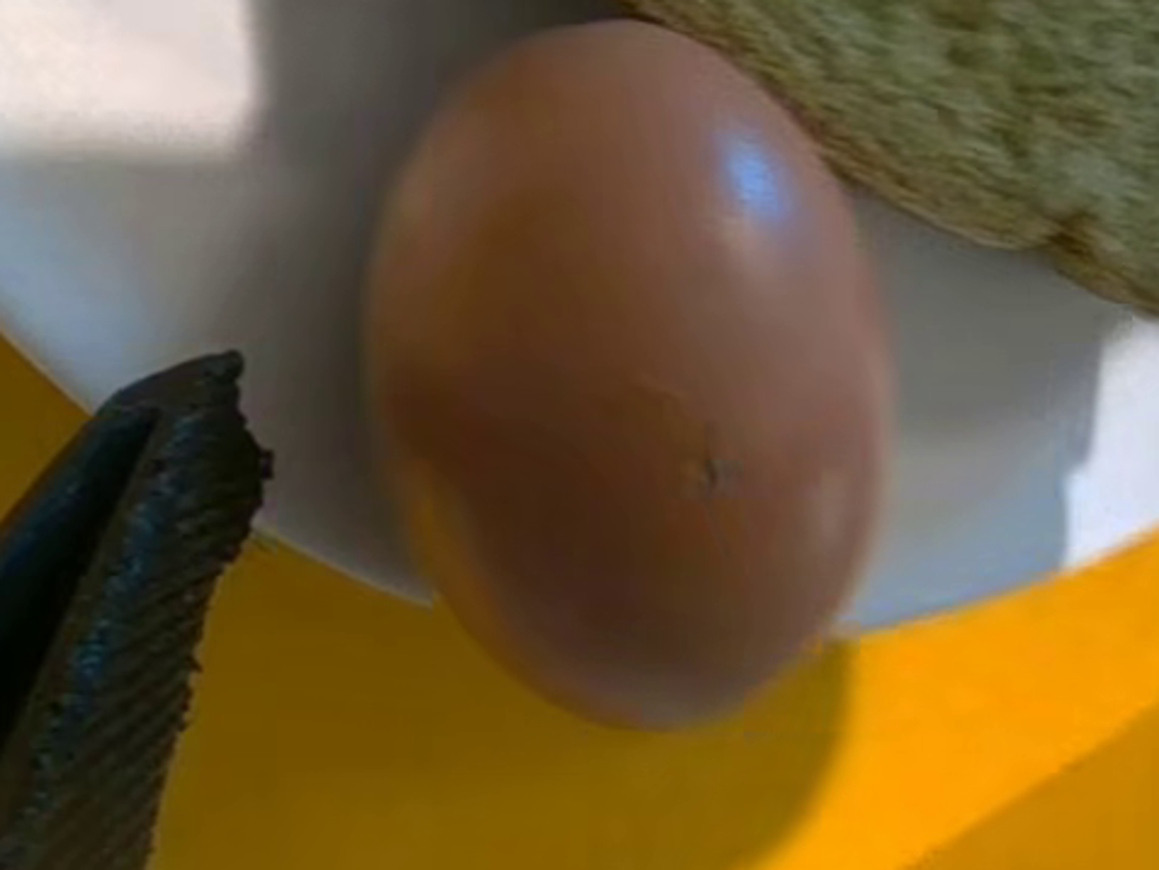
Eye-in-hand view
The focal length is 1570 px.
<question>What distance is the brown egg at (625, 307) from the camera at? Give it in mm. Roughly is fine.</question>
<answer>108 millimeters.</answer>
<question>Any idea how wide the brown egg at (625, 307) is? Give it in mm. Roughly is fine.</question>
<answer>39 millimeters.</answer>
